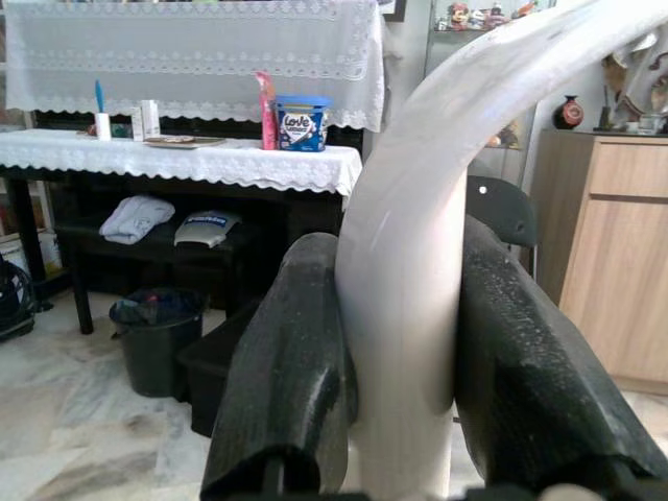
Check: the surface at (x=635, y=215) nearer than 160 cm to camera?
Yes.

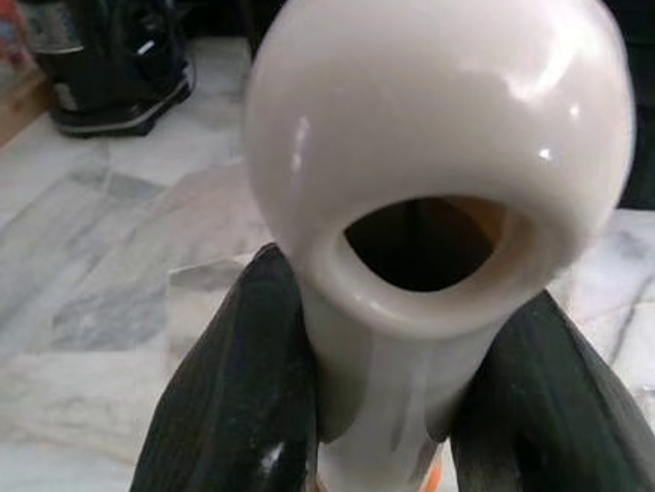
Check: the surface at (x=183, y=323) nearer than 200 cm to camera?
Yes.

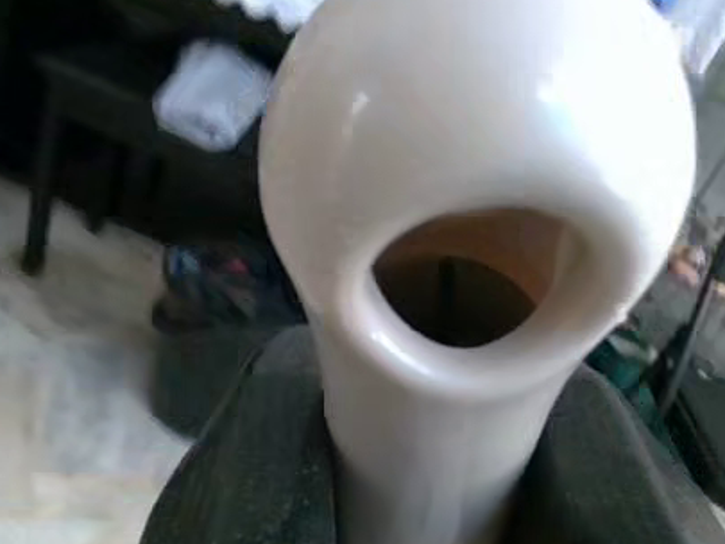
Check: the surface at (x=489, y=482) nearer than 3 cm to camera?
No.

